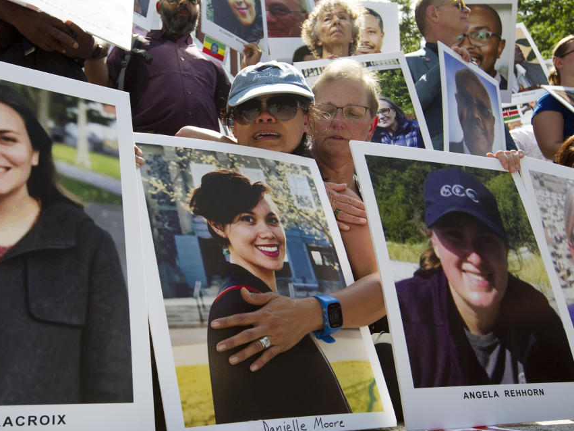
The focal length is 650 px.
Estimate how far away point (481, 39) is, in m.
4.422
